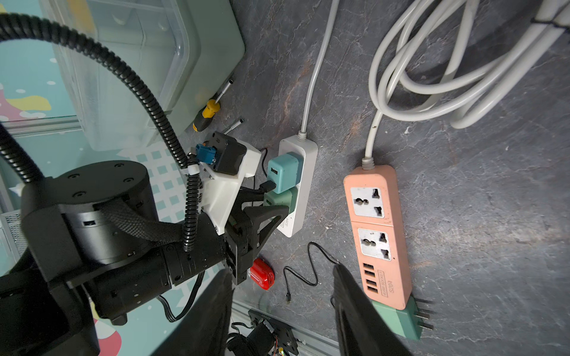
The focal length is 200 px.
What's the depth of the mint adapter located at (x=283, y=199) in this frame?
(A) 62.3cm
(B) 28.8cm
B
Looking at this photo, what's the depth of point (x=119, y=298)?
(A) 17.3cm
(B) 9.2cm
A
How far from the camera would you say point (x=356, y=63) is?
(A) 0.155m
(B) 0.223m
B
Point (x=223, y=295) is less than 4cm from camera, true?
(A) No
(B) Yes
A
